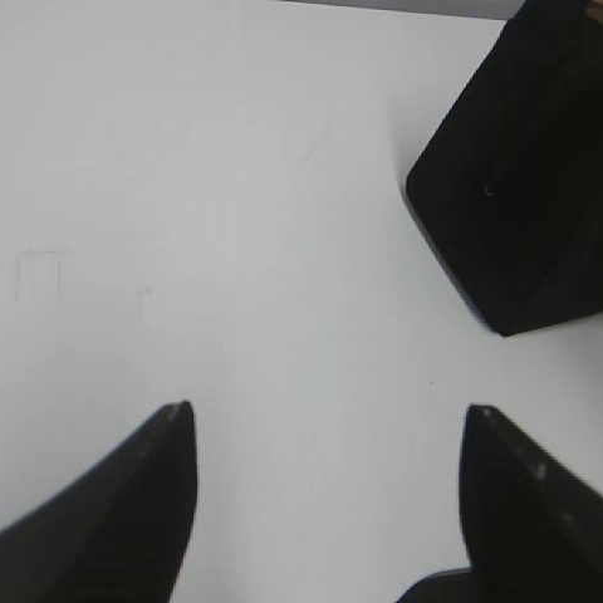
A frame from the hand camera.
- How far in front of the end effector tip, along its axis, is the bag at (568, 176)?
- Approximately 8.5 inches
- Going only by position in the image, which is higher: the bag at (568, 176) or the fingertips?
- The bag at (568, 176)
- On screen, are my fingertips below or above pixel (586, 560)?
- Above
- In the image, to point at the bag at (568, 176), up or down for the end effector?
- Up
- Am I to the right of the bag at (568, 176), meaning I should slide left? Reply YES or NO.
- NO
